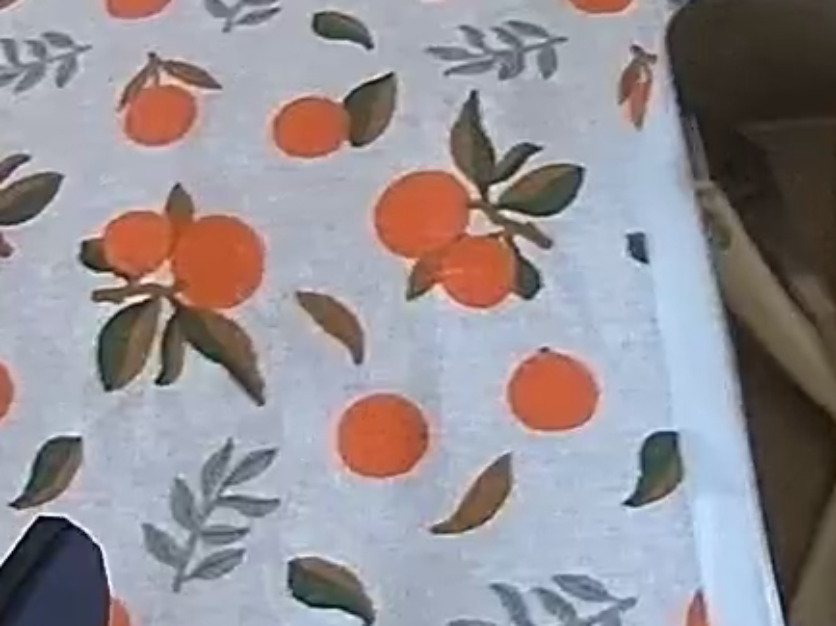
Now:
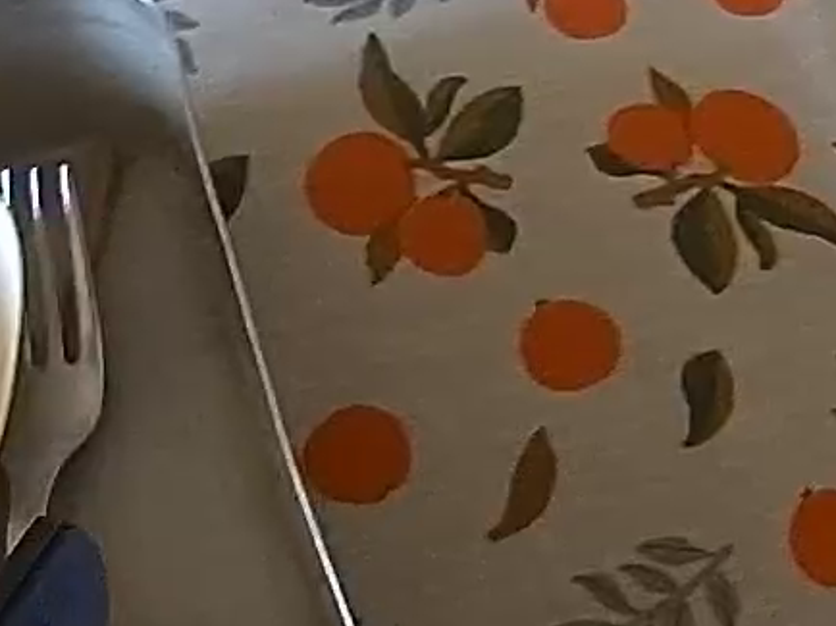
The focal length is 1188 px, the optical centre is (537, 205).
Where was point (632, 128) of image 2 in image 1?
out of view
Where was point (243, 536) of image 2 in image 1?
out of view
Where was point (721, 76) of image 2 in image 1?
out of view
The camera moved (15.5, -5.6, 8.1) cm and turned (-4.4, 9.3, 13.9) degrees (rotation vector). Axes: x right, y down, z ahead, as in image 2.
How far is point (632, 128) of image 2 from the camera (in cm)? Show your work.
Match in image 1: out of view, so can't triangulate
Depth ≈ 27.4 cm
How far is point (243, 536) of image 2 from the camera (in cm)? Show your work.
Match in image 1: out of view, so can't triangulate
Depth ≈ 21.5 cm
